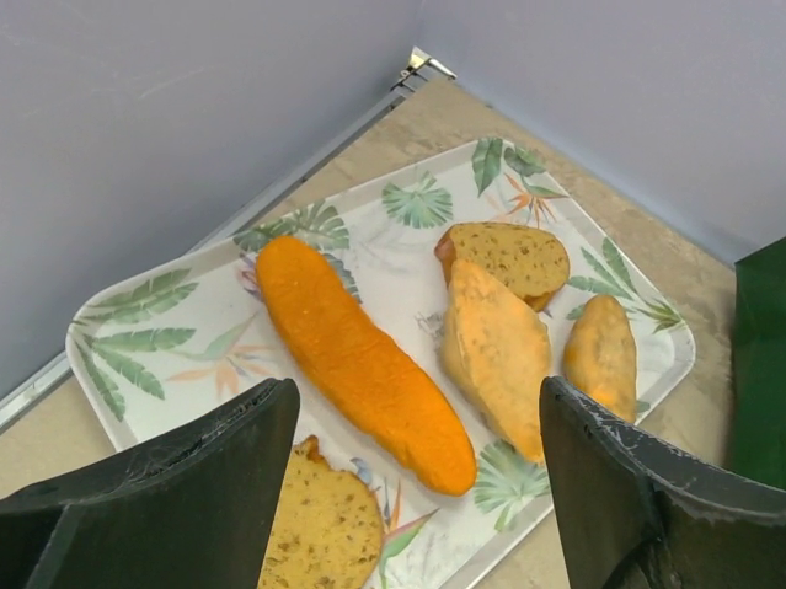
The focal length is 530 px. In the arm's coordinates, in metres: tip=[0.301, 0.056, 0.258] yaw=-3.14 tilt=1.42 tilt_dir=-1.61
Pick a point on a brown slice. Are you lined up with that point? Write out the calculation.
Brown slice: pixel (517, 251)
Spot straight below the gripper: (330, 522)
Error right in the picture ≈ 0.136 m
Error up in the picture ≈ 0.233 m
Picture right, in the arm's axes = (cos(yaw), sin(yaw)) = (cos(-3.14), sin(-3.14)) = (-1.000, -0.002)
Picture up, in the arm's axes = (-sin(yaw), cos(yaw)) = (0.002, -1.000)
Move = error right × picture right + error up × picture up = 0.136 × (-1.000, -0.002) + 0.233 × (0.002, -1.000) = (-0.136, -0.233) m
Target = tip + move = (0.301, 0.056) + (-0.136, -0.233) = (0.165, -0.177) m
Length of the move = √((-0.136)² + (-0.233)²) = 0.270 m
Lined up (within 0.02 m)? 0.270 ≥ 0.02, so no
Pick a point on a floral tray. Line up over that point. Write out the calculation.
Floral tray: pixel (172, 343)
Spot straight below the gripper: (330, 522)
Error right in the picture ≈ -0.122 m
Error up in the picture ≈ 0.115 m
Picture right, in the arm's axes = (cos(yaw), sin(yaw)) = (cos(-3.14), sin(-3.14)) = (-1.000, -0.002)
Picture up, in the arm's axes = (-sin(yaw), cos(yaw)) = (0.002, -1.000)
Move = error right × picture right + error up × picture up = -0.122 × (-1.000, -0.002) + 0.115 × (0.002, -1.000) = (0.122, -0.115) m
Target = tip + move = (0.301, 0.056) + (0.122, -0.115) = (0.423, -0.059) m
Length of the move = √(0.122² + (-0.115)²) = 0.168 m
Lined up already (within 0.02 m)? 0.168 ≥ 0.02, so no
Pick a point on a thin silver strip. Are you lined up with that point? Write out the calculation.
Thin silver strip: pixel (46, 380)
Spot straight below the gripper: (330, 522)
Error right in the picture ≈ -0.195 m
Error up in the picture ≈ 0.083 m
Picture right, in the arm's axes = (cos(yaw), sin(yaw)) = (cos(-3.14), sin(-3.14)) = (-1.000, -0.002)
Picture up, in the arm's axes = (-sin(yaw), cos(yaw)) = (0.002, -1.000)
Move = error right × picture right + error up × picture up = -0.195 × (-1.000, -0.002) + 0.083 × (0.002, -1.000) = (0.195, -0.083) m
Target = tip + move = (0.301, 0.056) + (0.195, -0.083) = (0.496, -0.027) m
Length of the move = √(0.195² + (-0.083)²) = 0.212 m
Lined up (within 0.02 m)? 0.212 ≥ 0.02, so no
